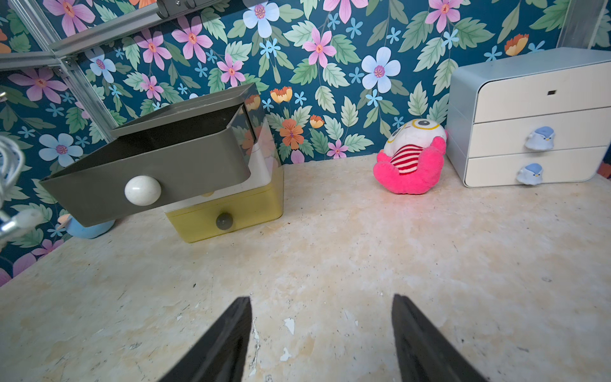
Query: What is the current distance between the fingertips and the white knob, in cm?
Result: 21.5
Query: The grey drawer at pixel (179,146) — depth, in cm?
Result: 21.7
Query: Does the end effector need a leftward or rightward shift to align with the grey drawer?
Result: left
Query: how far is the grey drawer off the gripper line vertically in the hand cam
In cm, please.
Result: up 2.5
